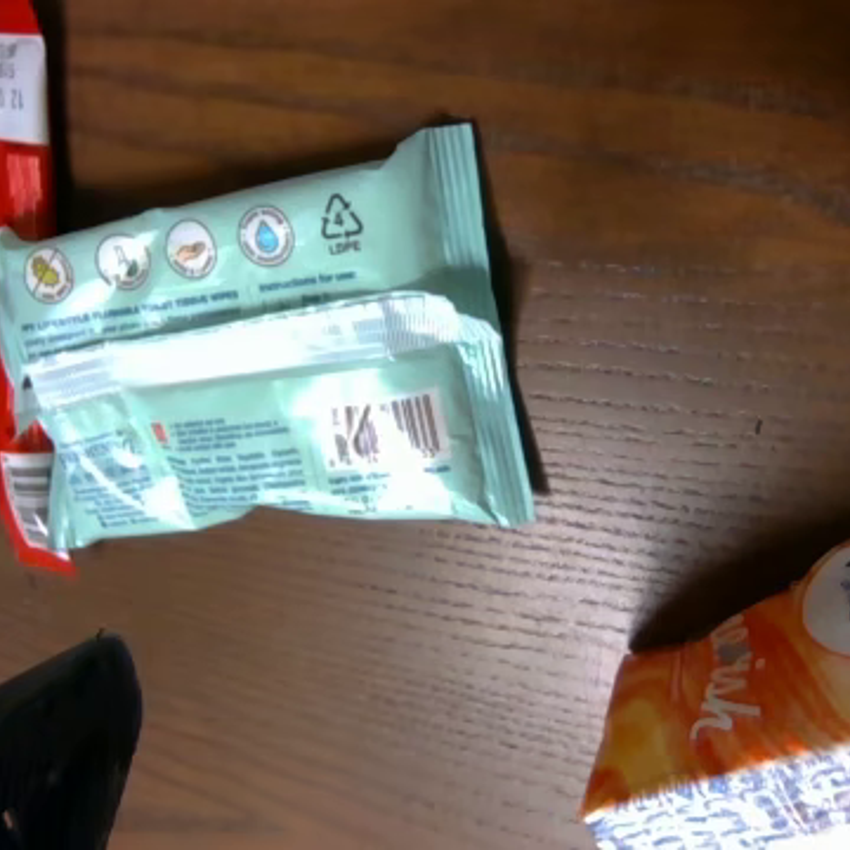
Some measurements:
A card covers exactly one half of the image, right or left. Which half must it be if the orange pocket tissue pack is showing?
left

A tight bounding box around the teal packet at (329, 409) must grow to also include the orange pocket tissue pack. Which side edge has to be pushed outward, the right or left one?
right

